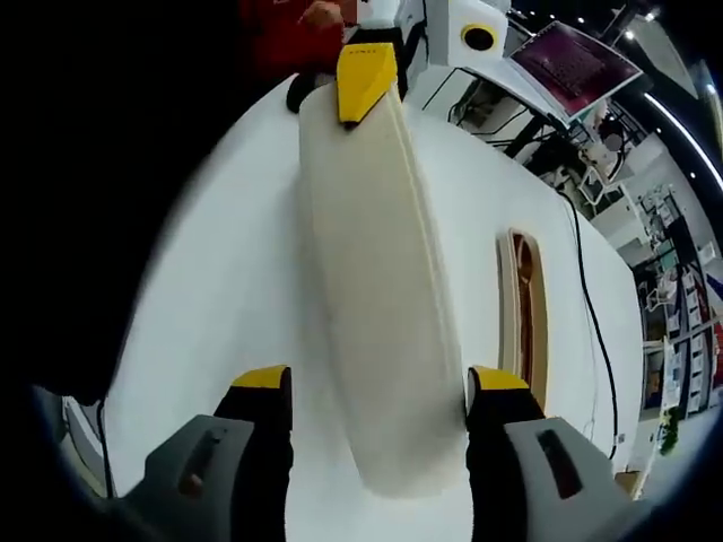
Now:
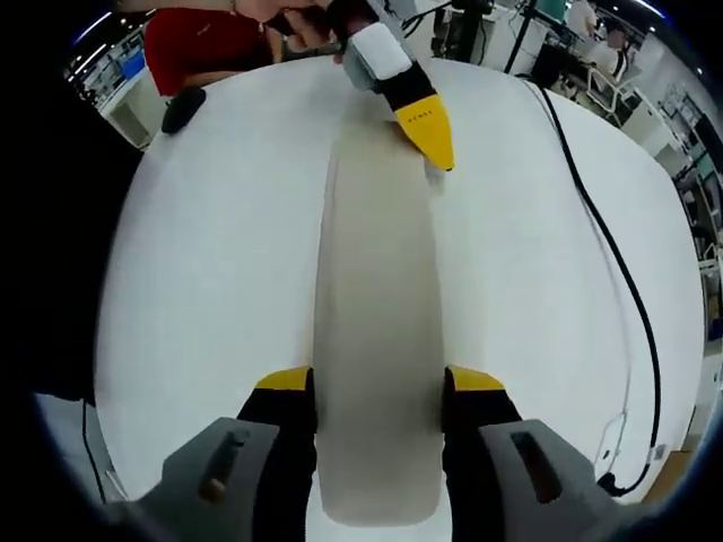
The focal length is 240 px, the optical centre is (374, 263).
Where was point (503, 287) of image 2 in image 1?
[555, 339]
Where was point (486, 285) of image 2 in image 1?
[550, 337]
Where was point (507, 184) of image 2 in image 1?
[557, 283]
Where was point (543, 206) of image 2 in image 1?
[569, 298]
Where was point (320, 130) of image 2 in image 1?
[477, 212]
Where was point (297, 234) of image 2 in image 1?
[482, 293]
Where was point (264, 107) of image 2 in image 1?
[423, 158]
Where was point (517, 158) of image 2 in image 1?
[561, 266]
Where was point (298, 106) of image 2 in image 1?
[454, 176]
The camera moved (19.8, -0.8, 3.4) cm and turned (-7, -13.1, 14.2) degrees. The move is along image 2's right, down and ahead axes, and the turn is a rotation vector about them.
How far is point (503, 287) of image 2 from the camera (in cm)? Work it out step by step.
Same point in image 1: (555, 339)
Lens distortion: too large to triangulate
Depth by eye ≈ 13.5 cm
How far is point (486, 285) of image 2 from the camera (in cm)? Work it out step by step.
Same point in image 1: (550, 337)
Lens distortion: too large to triangulate
Depth by eye ≈ 13.6 cm
